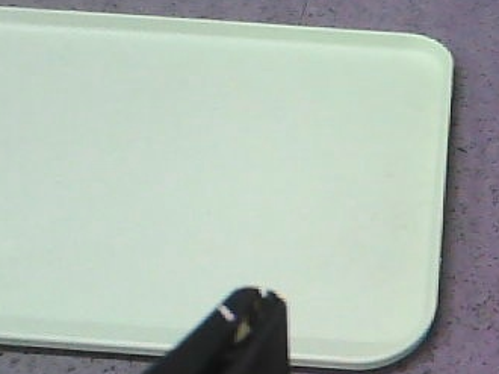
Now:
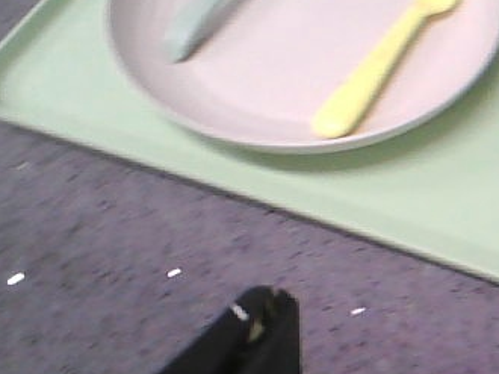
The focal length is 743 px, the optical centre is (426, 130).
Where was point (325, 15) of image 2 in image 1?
[73, 139]
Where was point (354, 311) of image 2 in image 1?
out of view
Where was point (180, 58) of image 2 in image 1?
out of view
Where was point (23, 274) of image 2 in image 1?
out of view
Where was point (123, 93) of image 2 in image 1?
out of view
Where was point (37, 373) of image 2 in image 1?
out of view
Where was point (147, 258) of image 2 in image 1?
out of view
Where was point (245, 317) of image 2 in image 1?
on the gripper
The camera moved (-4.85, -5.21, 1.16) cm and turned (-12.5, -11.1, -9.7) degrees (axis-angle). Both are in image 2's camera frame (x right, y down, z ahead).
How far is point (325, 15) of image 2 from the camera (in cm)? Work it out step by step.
Match in image 1: (73, 139)
Lens distortion: small
Without the rotation = (73, 139) rotated by (12.5, 11.1, 9.7) degrees = (246, -66)
Shift in y = -66 - 15 = -81 px
Pixels from centre = -66 - 130 = -196 px
Depth = (focal length * move down - pixels from centre * move ahead) / shift = (743 * (-5.21) - (-196) * 1.16) / (-81) = (-3871.03 - (-227.36)) / (-81) = -3643.67 / (-81) = 45.0 cm
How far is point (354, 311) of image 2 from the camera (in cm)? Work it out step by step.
Match in image 1: out of view, so can't triangulate
Depth ~ 34.1 cm
